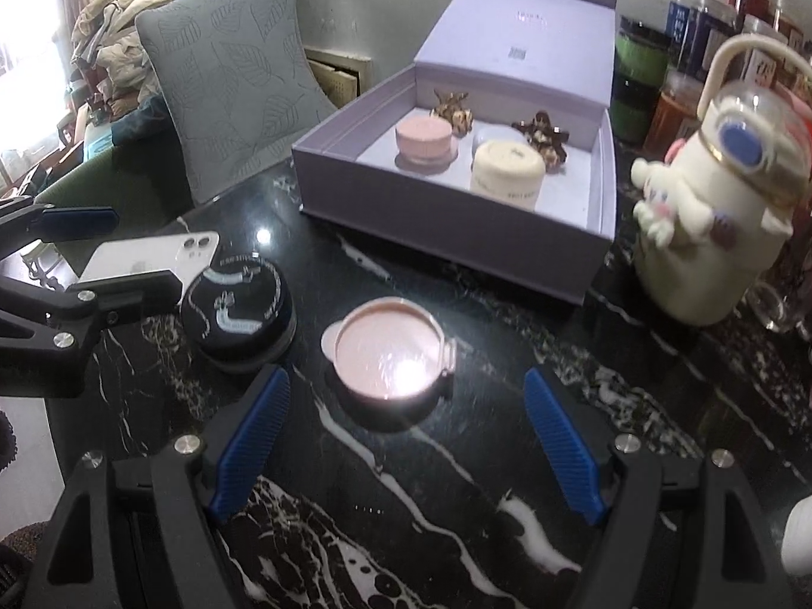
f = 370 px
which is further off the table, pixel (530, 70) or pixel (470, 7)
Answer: pixel (470, 7)
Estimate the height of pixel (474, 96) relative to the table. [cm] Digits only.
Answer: 3.2
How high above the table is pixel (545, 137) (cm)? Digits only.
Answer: 3.4
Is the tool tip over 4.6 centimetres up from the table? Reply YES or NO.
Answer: YES
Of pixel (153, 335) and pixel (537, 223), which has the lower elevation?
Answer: pixel (153, 335)
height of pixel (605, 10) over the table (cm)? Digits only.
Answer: 15.3
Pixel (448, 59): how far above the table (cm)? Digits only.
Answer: 6.8
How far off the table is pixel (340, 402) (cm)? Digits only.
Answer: 0.0
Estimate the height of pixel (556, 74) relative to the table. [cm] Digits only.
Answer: 7.4
